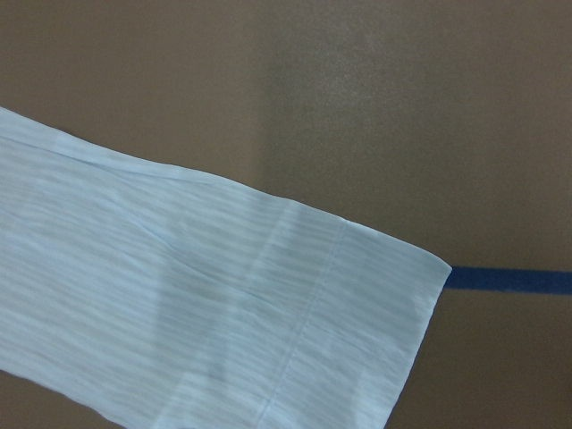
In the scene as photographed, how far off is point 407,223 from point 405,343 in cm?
5.3

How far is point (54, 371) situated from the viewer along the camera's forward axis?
192mm

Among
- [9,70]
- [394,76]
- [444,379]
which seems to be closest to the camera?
[444,379]

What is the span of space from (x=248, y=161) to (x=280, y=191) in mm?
22

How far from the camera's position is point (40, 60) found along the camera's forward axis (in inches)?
8.72

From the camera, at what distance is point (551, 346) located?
175mm

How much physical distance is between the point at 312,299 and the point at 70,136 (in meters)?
0.148

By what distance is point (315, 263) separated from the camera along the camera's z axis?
190mm

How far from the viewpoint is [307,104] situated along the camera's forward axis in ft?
0.667

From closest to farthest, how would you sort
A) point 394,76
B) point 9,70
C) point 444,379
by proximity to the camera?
point 444,379
point 394,76
point 9,70

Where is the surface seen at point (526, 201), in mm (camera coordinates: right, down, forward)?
(108, -5, 186)

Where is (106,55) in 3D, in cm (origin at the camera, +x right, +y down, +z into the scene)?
(-9.5, -8.3, 21.8)

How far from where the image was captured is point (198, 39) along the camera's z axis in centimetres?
21.5

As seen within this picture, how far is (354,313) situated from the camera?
184mm

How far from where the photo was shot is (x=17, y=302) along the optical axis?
200mm

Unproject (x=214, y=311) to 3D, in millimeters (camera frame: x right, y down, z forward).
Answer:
(-34, 45, 190)

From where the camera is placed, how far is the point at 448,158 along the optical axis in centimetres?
19.2

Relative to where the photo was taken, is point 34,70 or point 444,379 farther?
point 34,70

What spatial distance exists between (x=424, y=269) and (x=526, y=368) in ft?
0.191

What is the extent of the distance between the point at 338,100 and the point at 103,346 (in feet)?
0.530

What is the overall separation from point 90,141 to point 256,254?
104 mm

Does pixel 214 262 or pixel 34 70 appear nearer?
pixel 214 262
